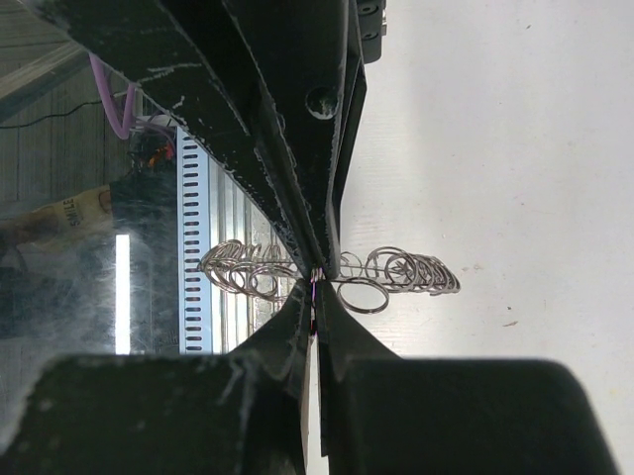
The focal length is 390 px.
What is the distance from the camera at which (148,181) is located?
45.0 centimetres

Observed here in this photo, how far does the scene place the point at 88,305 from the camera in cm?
44.8

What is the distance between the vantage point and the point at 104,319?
1.460 feet

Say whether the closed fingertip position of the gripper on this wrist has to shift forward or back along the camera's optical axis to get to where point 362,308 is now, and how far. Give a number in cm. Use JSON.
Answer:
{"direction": "forward", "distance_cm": 26.6}

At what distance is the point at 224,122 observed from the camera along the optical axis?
9.5 centimetres

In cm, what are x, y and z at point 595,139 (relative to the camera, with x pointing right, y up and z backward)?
(29.2, 10.7, -40.1)

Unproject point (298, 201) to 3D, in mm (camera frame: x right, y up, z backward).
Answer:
(-6, 12, -119)

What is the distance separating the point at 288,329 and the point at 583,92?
1.512ft

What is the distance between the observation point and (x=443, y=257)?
16.15 inches

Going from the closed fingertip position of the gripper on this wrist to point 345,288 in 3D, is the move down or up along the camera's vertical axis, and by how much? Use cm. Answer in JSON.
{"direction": "down", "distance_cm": 3.5}

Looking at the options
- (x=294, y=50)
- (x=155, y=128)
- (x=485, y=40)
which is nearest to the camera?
(x=294, y=50)

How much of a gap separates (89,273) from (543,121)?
53.8cm

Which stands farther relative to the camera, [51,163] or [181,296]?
[51,163]

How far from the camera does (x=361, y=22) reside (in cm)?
11.2

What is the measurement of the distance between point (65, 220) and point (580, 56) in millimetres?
609

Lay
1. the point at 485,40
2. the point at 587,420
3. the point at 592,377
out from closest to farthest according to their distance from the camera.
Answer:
the point at 587,420, the point at 592,377, the point at 485,40

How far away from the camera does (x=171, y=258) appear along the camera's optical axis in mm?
441

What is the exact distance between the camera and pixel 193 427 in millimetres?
30

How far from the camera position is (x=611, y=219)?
15.55 inches

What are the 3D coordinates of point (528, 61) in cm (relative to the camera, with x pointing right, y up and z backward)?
(22.7, 19.3, -41.2)

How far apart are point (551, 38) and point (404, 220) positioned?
252 mm

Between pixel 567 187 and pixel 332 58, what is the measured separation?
0.413 meters

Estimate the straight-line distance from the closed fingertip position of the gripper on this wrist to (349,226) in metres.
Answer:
0.277

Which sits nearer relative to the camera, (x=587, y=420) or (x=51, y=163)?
(x=587, y=420)

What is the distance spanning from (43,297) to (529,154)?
57.7 centimetres

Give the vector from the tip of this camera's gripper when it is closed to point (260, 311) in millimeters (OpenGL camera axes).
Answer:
(-64, -61, -280)
